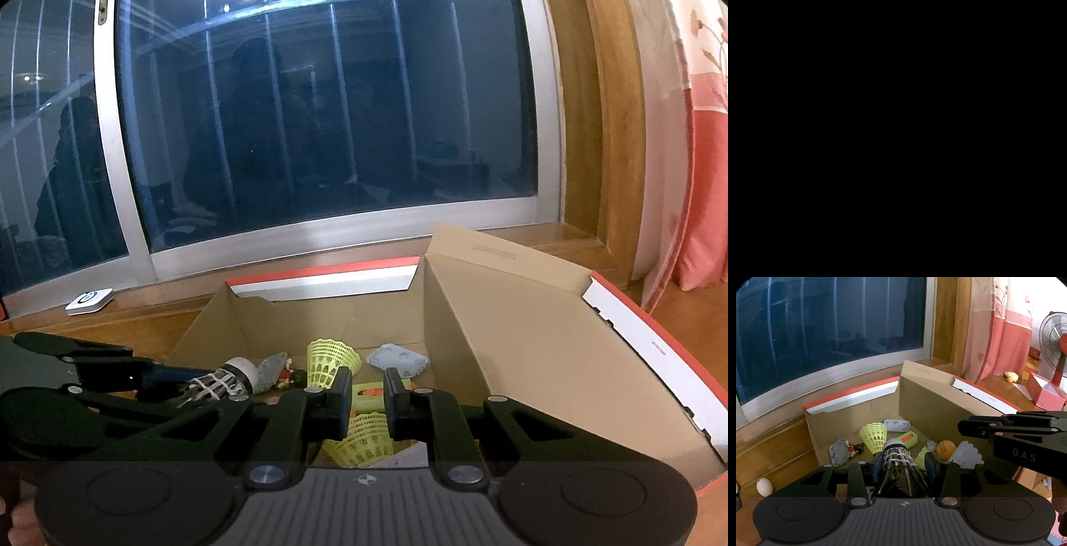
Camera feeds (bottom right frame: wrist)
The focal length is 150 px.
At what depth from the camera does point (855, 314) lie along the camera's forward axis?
34.8cm

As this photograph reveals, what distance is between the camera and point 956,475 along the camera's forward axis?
0.264ft

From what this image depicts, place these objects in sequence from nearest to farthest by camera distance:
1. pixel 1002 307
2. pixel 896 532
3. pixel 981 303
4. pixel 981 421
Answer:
pixel 896 532, pixel 981 421, pixel 981 303, pixel 1002 307

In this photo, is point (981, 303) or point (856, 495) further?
point (981, 303)

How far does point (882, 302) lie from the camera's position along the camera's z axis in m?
0.377

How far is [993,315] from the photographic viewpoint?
0.409 m

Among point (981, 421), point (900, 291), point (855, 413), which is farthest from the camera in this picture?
point (900, 291)

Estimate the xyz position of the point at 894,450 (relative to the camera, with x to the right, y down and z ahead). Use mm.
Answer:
(-10, 30, 146)

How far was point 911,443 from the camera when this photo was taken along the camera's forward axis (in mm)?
339

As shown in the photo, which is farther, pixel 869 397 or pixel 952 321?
pixel 952 321

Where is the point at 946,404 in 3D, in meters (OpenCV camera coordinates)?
(0.081, -0.029, 0.292)

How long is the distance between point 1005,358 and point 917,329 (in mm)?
567

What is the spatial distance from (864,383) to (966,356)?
0.488 m

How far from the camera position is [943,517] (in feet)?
0.158

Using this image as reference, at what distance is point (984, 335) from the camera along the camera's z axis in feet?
1.660

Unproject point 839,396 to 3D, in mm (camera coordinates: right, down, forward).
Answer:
(-139, -48, 306)

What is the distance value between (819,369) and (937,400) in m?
0.319

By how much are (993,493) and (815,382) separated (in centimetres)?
43.4

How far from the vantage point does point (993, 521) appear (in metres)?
0.042

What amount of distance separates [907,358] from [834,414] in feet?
1.182

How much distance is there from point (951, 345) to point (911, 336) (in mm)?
163

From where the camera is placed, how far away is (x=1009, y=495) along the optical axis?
2.14 inches
